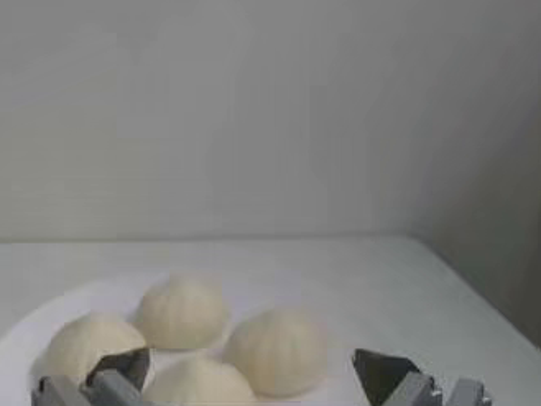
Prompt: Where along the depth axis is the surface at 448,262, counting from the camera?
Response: 785 millimeters.

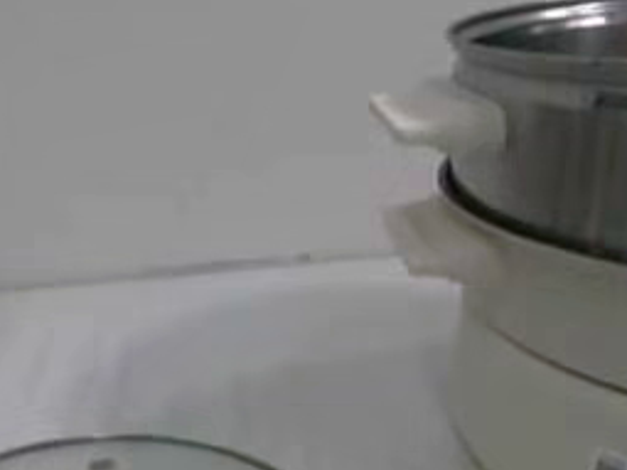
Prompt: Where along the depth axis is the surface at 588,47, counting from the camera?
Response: 473 millimeters.

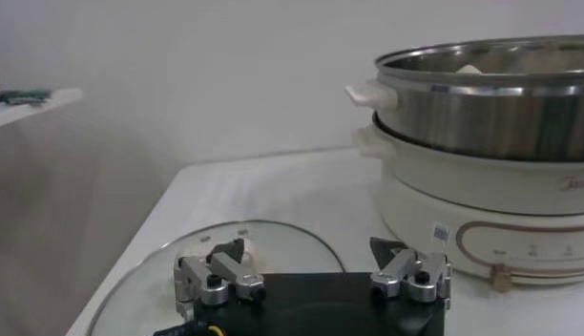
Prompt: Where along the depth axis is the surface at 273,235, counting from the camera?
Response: 440 millimeters.

